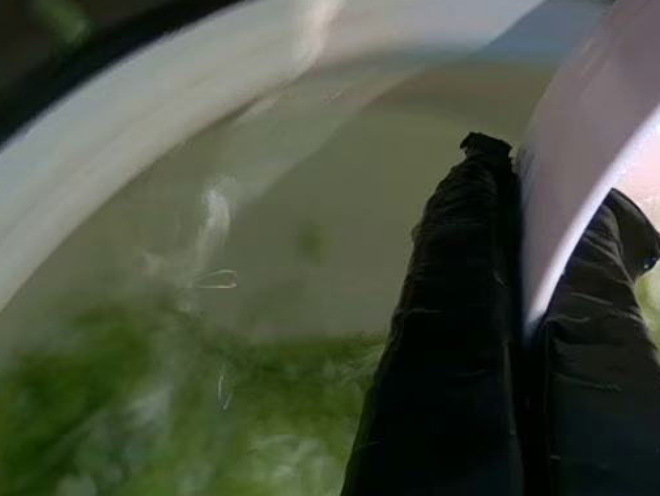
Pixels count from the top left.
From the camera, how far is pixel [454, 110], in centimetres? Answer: About 21.8 centimetres.
